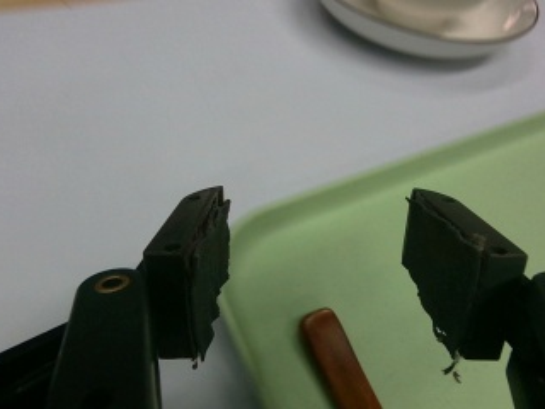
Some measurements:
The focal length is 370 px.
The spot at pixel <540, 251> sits 17 centimeters from the camera.
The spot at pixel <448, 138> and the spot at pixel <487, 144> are 2 centimeters apart.
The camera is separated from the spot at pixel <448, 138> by 22 centimeters.
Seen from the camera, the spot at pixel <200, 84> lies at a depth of 23 centimeters.
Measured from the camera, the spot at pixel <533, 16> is 26 centimeters away.
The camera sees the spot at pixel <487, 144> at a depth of 21 centimeters.
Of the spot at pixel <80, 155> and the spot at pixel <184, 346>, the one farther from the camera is the spot at pixel <80, 155>.
